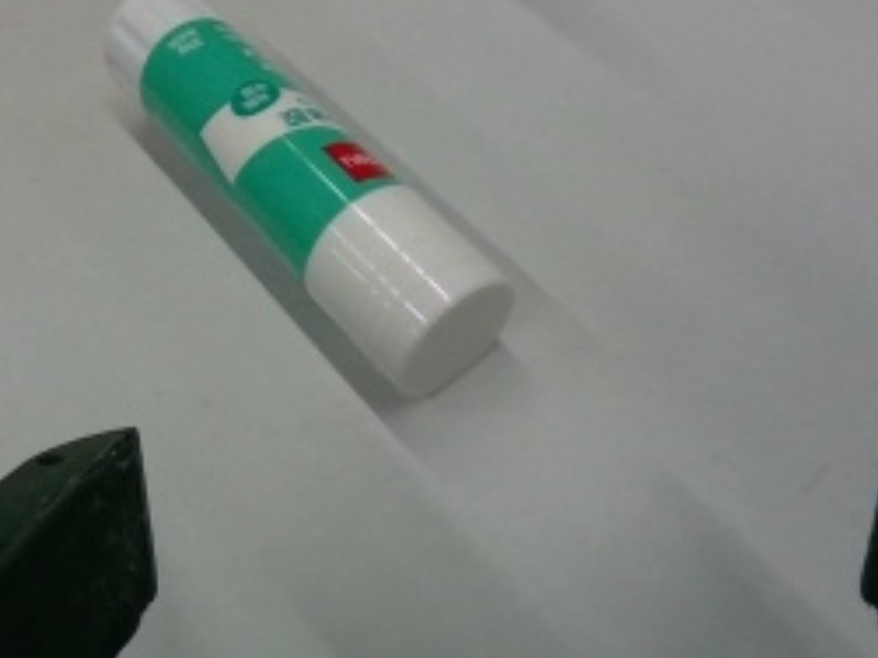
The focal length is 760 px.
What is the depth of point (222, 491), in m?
0.130
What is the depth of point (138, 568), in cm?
8.7
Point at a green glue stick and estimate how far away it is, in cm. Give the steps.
Location: (414, 292)
Endpoints: (256, 226), (348, 134)
Size in pixels = √((348 - 256)² + (226 - 134)²) = 130 px
Real size ≈ 2.2 cm
Distance from the camera = focal length × real size / size in pixels = 760 × 2.2 / 130 = 12.9 cm
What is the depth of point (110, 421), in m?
0.137
